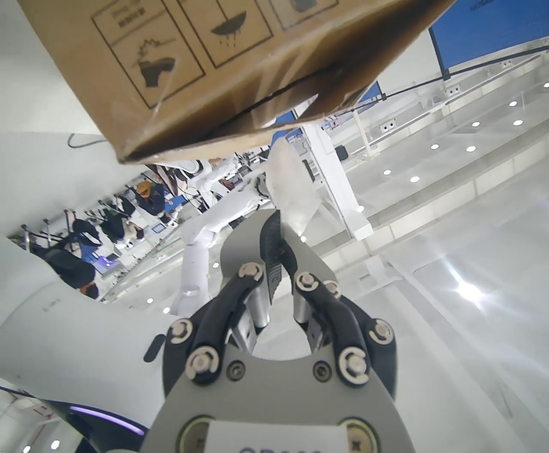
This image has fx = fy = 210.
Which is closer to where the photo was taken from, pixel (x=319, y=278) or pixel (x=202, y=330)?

pixel (x=202, y=330)

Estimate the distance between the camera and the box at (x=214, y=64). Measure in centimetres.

9.8

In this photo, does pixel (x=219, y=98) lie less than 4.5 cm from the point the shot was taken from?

No

